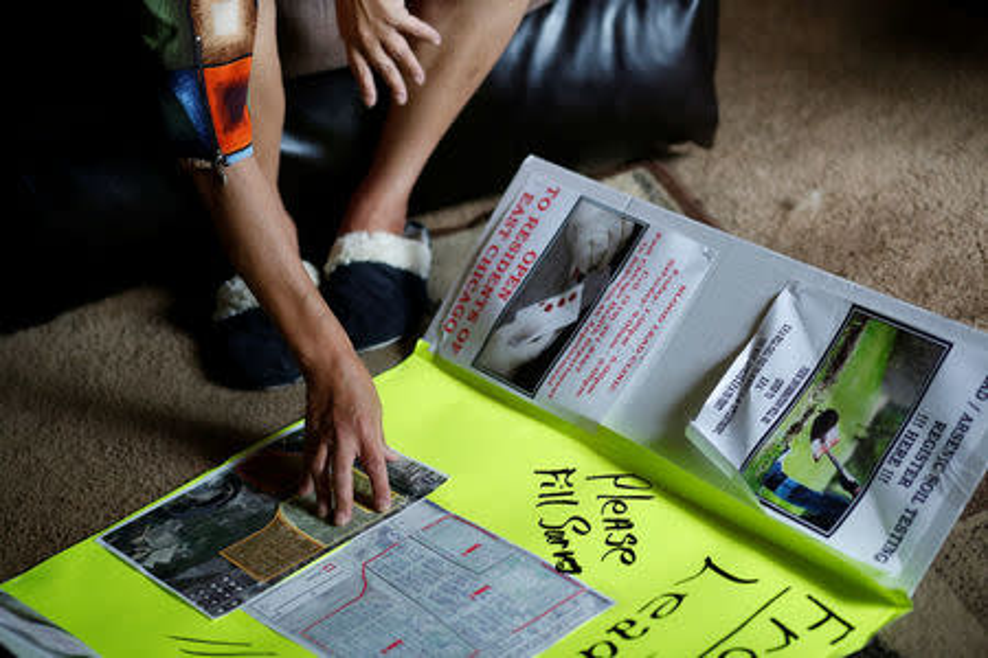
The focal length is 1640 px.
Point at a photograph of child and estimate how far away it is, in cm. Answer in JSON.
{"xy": [844, 422], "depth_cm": 133.0}
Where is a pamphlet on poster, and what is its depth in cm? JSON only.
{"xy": [253, 525], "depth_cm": 137.2}
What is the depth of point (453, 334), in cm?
154.4
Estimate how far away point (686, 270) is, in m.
1.455
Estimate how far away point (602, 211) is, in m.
1.530
